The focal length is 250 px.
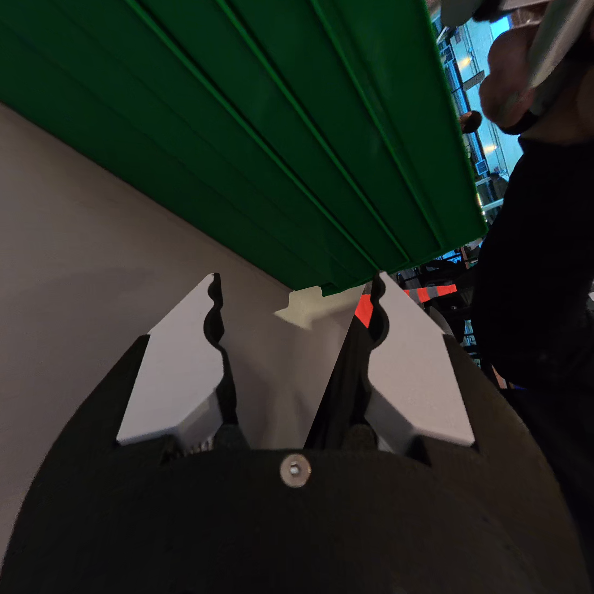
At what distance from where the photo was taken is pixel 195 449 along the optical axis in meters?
0.067

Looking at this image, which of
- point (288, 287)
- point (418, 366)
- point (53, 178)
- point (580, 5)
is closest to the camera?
point (418, 366)

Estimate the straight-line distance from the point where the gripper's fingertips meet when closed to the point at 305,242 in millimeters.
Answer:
60

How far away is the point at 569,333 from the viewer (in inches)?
11.63

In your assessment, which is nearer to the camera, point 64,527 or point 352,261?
point 64,527

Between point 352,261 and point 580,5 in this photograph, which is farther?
point 352,261

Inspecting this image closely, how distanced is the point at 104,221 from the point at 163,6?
11.4cm

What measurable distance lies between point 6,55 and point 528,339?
0.506 m

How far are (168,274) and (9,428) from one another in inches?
4.28

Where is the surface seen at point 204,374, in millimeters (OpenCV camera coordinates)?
(-27, 23, 73)

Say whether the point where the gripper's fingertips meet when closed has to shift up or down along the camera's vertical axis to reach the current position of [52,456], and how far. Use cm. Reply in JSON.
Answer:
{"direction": "down", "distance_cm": 5.1}

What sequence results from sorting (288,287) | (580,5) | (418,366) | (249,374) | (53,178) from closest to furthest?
(418,366)
(580,5)
(53,178)
(249,374)
(288,287)

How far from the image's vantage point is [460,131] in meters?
0.124

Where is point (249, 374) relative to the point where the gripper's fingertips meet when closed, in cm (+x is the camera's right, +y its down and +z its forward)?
(-4.0, 8.2, 6.0)

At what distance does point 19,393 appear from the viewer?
11.3 centimetres

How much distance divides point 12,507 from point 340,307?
333 millimetres

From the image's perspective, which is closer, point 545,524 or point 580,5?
point 545,524

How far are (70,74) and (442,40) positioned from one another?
7.281 meters

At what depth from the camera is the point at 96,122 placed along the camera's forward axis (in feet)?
0.461

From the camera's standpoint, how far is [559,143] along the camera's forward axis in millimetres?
191

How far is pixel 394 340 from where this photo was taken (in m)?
0.085

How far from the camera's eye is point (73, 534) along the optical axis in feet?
0.145

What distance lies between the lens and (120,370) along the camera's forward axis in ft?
0.244

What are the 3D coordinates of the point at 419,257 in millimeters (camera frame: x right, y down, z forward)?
(99, -32, 201)

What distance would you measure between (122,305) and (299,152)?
140 millimetres

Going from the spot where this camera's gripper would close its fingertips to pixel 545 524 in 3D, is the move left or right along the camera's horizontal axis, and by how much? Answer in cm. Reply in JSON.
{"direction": "right", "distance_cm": 4.5}

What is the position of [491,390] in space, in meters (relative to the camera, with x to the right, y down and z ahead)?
(0.054, 0.026, 0.069)
